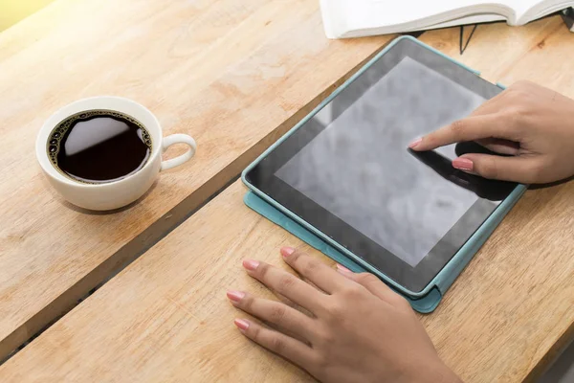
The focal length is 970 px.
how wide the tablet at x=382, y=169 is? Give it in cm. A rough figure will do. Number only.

18

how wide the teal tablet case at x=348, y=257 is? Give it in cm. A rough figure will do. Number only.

19

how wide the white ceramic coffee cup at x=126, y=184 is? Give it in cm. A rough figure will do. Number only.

9

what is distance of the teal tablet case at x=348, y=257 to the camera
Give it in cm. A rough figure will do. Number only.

76

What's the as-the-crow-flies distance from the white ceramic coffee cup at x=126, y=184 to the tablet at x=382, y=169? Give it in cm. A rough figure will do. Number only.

21

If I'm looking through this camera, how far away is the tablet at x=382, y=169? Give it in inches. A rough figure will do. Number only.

32

